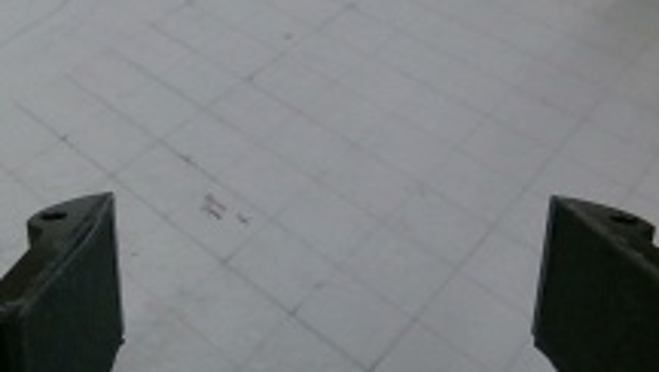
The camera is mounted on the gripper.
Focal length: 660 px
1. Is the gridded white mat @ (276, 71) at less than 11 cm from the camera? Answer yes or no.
no
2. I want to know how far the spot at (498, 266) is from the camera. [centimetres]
Around 18.4 cm.
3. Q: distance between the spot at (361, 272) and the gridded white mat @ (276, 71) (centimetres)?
Roughly 8.7 cm in a straight line.
